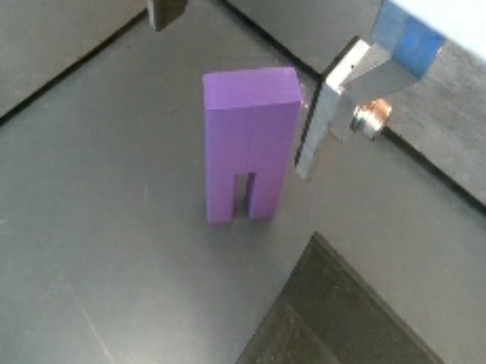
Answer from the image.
The maximum extent of the block near (251,116) is roughly 10 centimeters.
The span of the block near (251,116) from edge to edge is 5 centimeters.
The camera is separated from the block near (251,116) by 18 centimeters.
